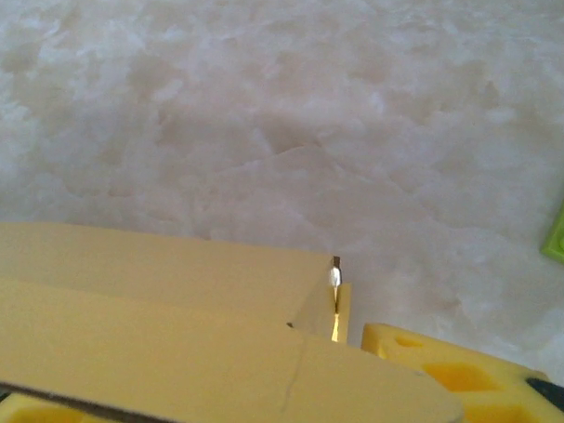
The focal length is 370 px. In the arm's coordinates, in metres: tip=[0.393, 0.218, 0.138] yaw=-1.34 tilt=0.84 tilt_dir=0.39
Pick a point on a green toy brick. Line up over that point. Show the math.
Green toy brick: pixel (555, 248)
Where the gripper would land: (311, 345)
Offset right in the image ≈ 0.138 m
Offset up in the image ≈ 0.049 m
Image right, in the arm's axes = (cos(yaw), sin(yaw)) = (cos(-1.34), sin(-1.34)) = (0.229, -0.973)
Image up, in the arm's axes = (-sin(yaw), cos(yaw)) = (0.973, 0.229)
Move = offset right × image right + offset up × image up = 0.138 × (0.229, -0.973) + 0.049 × (0.973, 0.229) = (0.079, -0.123) m
New position = tip + move = (0.393, 0.218) + (0.079, -0.123) = (0.472, 0.095) m
Distance to move = √(0.079² + (-0.123)²) = 0.146 m
Lined up to begin with (within 0.02 m)? 0.146 ≥ 0.02, so no
